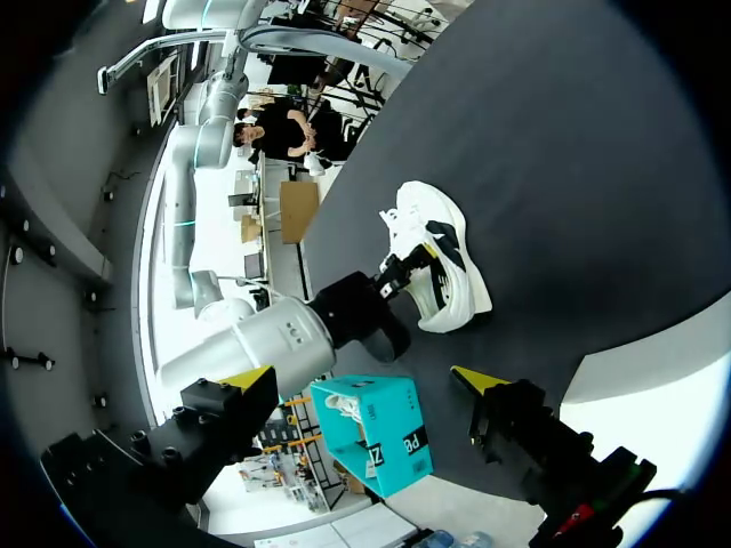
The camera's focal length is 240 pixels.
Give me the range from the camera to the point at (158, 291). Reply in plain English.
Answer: From where the picture was taken, the point at (158, 291) is about 2490 mm away.
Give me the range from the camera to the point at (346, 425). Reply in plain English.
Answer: From where the picture was taken, the point at (346, 425) is about 793 mm away.
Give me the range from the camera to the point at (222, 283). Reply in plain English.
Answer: From where the picture was taken, the point at (222, 283) is about 2957 mm away.
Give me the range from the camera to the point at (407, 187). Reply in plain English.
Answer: From where the picture was taken, the point at (407, 187) is about 429 mm away.
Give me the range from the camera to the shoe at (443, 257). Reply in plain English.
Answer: From where the picture was taken, the shoe at (443, 257) is about 347 mm away.
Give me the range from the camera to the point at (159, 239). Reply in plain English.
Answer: From where the picture was taken, the point at (159, 239) is about 2645 mm away.
